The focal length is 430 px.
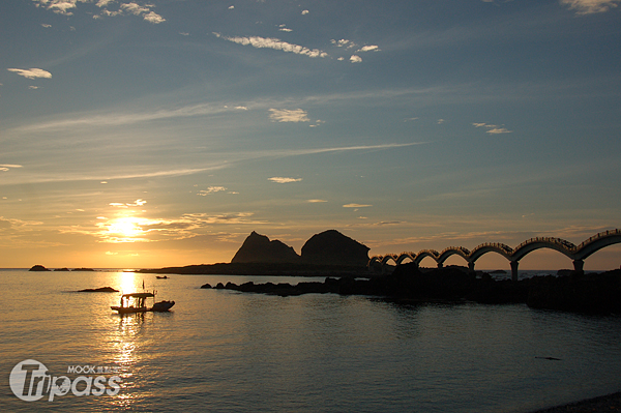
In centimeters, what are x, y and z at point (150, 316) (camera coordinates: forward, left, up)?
(6994, 2613, -1793)

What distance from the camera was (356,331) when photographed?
157 feet

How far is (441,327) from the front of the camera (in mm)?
50781

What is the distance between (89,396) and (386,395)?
57.7 feet

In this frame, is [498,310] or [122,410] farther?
[498,310]

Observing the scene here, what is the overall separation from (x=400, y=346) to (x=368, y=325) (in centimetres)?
1347

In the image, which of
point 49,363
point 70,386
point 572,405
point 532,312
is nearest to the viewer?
point 572,405

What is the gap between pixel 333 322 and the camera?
55.7 m

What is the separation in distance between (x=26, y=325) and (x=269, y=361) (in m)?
38.5

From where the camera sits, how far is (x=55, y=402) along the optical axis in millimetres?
24500

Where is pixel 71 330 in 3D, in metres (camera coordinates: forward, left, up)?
(50.16, 27.95, -14.55)

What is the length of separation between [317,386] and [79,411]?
1345 cm

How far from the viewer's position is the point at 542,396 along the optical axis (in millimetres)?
24438

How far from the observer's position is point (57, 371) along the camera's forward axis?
3073 cm

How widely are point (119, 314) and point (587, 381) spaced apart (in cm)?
6659

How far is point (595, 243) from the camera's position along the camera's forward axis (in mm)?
79812

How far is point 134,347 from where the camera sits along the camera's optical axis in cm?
4066

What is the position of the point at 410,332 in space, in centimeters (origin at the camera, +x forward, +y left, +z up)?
(4706, -1098, -1388)

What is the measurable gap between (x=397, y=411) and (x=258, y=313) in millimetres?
46858

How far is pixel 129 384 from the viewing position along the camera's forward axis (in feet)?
90.5

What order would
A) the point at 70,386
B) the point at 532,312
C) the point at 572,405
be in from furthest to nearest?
1. the point at 532,312
2. the point at 70,386
3. the point at 572,405

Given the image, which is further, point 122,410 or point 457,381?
point 457,381
